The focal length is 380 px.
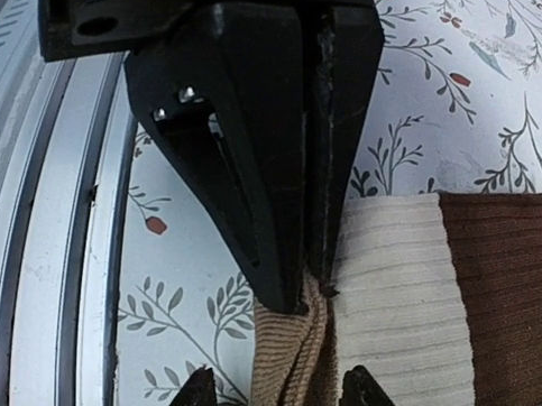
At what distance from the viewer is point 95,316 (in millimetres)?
116

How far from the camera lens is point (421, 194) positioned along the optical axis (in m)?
0.127

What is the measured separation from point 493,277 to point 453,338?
1.04 inches

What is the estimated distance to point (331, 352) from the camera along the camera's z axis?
0.104 meters

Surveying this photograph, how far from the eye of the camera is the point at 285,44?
0.070m

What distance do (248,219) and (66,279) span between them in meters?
0.072

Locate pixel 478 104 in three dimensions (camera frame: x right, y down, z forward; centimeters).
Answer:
(9.9, -4.6, 15.9)

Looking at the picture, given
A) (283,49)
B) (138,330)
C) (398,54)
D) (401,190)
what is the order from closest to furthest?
(283,49) → (138,330) → (401,190) → (398,54)

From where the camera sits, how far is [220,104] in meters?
0.074

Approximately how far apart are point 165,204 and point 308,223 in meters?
0.061

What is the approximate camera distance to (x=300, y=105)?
0.254 feet

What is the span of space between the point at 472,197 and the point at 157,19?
0.388 ft

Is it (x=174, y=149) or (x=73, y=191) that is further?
(x=73, y=191)

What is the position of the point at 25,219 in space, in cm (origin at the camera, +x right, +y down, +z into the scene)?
(-9.9, 0.7, 13.3)

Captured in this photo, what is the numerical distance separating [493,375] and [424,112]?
0.111 meters

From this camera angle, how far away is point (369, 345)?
0.104 m

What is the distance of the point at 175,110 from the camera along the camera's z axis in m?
0.103

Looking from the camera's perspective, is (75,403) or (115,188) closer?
(75,403)

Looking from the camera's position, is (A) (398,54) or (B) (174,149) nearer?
(B) (174,149)

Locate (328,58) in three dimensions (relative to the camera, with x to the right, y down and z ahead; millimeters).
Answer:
(13, -32, 81)

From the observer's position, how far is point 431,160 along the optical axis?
0.144 meters

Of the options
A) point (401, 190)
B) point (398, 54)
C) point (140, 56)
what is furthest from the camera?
point (398, 54)

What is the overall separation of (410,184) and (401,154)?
14mm
